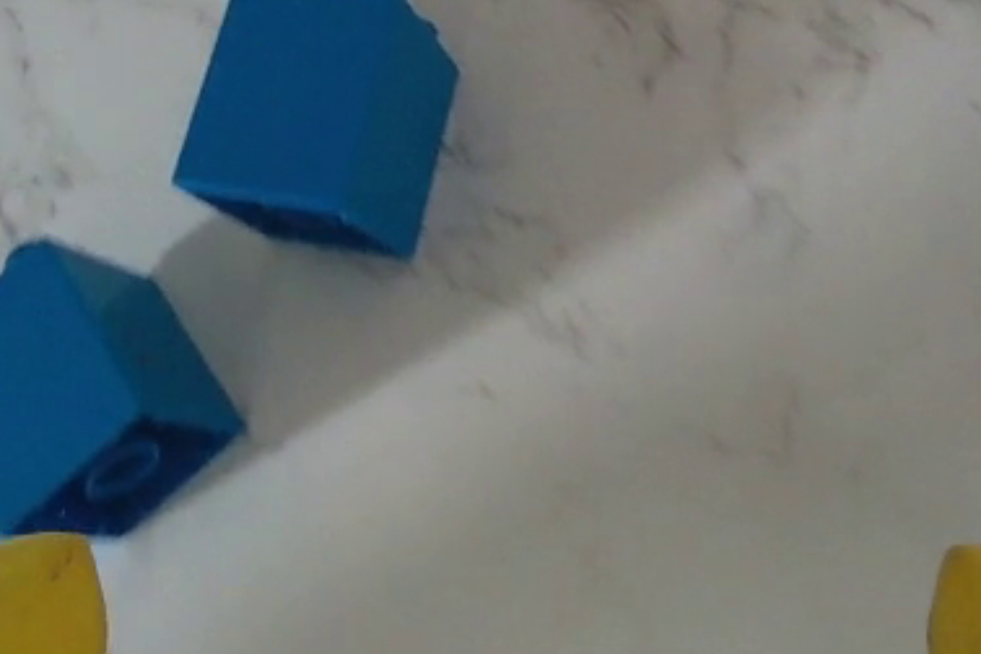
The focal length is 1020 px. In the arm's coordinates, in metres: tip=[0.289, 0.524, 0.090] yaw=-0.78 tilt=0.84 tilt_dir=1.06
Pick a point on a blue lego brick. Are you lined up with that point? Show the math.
Blue lego brick: pixel (76, 398)
Where the gripper would land if lowered straight down: (651, 596)
Error right in the picture ≈ -0.084 m
Error up in the picture ≈ 0.028 m
Picture right, in the arm's axes = (cos(yaw), sin(yaw)) = (cos(-0.78), sin(-0.78)) = (0.711, -0.703)
Picture up, in the arm's axes = (-sin(yaw), cos(yaw)) = (0.703, 0.711)
Move = error right · picture right + error up · picture up = -0.084 · (0.711, -0.703) + 0.028 · (0.703, 0.711) = (-0.040, 0.079) m
Goal = tip + move = (0.289, 0.524) + (-0.040, 0.079) = (0.249, 0.603) m
Length of the move = √((-0.040)² + 0.079²) = 0.089 m
Lined up (within 0.02 m)? 0.089 ≥ 0.02, so no
